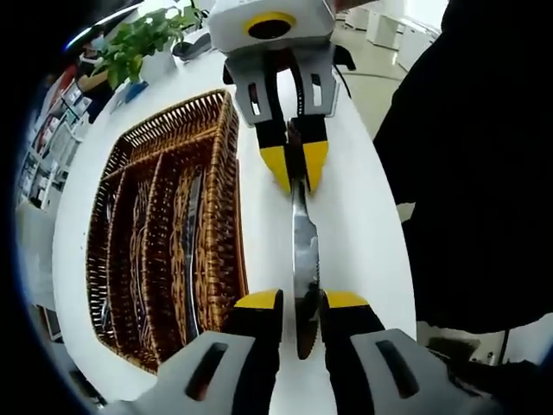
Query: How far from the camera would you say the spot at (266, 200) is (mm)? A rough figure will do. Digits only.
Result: 196
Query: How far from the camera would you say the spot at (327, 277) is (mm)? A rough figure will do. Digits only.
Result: 166
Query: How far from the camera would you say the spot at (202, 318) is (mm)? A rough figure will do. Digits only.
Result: 149
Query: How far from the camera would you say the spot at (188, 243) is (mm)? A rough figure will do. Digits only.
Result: 175
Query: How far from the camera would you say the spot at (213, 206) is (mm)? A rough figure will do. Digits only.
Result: 142
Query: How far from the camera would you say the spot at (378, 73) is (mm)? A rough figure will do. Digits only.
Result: 1444
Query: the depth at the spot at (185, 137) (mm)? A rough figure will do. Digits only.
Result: 232
